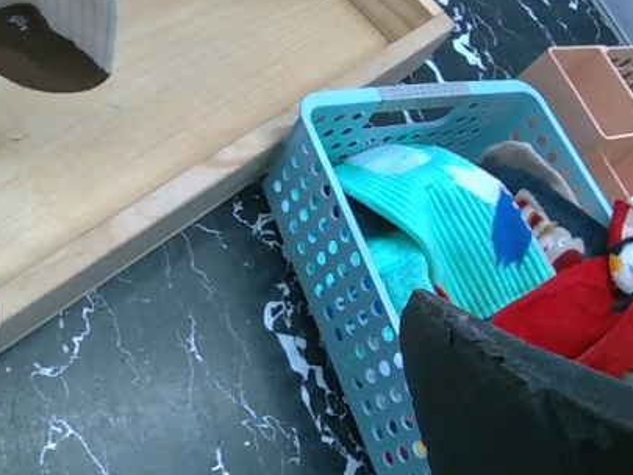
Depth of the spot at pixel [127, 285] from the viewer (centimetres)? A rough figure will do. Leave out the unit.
39
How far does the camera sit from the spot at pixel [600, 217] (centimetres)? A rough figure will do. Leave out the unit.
48
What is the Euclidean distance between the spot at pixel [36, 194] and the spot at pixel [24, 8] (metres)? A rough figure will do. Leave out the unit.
0.14
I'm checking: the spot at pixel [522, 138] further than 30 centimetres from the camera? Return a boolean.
true
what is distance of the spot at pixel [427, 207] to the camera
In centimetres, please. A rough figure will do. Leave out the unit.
44
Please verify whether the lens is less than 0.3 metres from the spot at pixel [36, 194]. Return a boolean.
false
